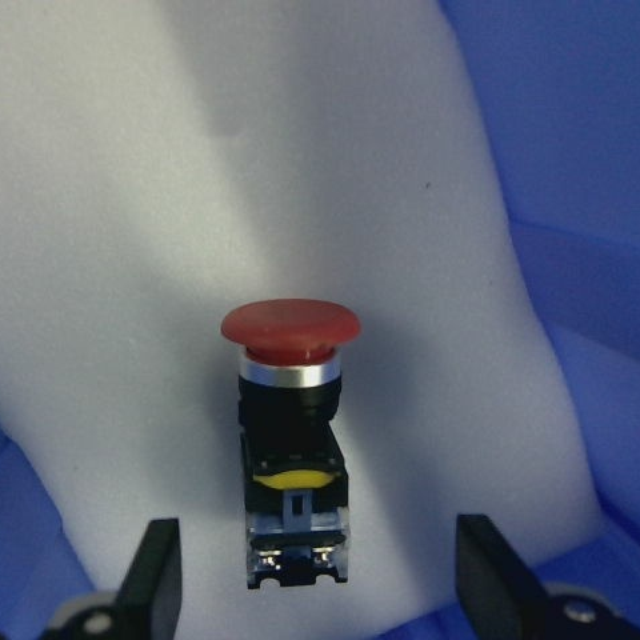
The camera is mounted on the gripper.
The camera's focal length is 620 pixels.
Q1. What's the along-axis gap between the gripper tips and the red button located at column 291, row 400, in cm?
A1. The fingertips would come level with the red button located at column 291, row 400 after a forward move of 1.2 centimetres.

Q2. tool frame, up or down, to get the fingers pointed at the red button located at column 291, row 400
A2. In the gripper frame, the vertical direction toward the red button located at column 291, row 400 is up.

